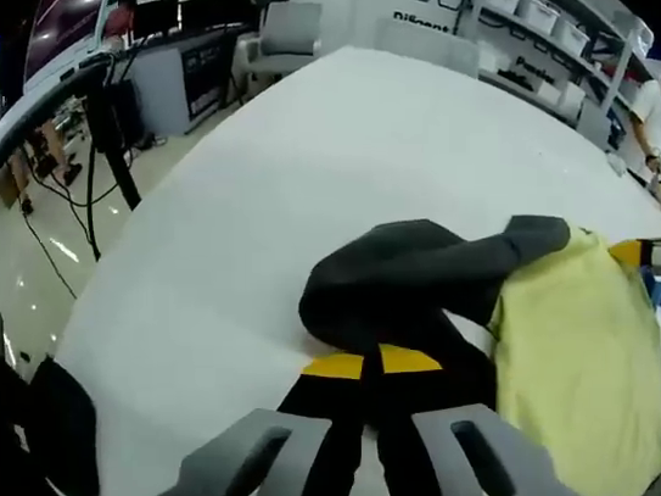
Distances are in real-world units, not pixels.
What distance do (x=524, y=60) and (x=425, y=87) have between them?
8.219 feet

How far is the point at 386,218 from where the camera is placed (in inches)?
7.38

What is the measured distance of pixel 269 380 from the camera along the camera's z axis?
4.56 inches

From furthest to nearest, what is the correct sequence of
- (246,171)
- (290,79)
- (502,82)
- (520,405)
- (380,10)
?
(380,10)
(502,82)
(290,79)
(246,171)
(520,405)

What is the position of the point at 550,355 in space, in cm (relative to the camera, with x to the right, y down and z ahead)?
(14.7, 7.8, 11.7)

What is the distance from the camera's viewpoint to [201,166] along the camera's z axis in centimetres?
21.2

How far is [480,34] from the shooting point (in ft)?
4.85

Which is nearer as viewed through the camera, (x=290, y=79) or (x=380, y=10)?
(x=290, y=79)

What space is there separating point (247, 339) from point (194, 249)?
7.4 cm

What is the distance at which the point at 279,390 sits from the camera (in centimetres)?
11.3

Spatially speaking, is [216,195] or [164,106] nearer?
[216,195]

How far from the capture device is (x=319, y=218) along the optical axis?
0.18m

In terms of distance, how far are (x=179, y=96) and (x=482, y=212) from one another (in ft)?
6.37

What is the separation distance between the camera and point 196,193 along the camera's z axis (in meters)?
0.19

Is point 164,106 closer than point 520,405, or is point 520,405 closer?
point 520,405

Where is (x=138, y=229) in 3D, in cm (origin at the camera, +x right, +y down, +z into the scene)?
(-15.3, -1.1, 16.3)

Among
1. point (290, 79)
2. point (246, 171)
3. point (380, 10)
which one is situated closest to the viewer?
point (246, 171)

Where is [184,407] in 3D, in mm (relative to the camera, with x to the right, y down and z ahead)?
(-78, 83, 99)

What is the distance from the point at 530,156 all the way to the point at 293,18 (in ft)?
6.76

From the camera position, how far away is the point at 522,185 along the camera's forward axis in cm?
24.6

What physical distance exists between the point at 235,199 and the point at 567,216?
37.5 centimetres

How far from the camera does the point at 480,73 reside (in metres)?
1.36

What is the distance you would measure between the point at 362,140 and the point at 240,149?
127 mm
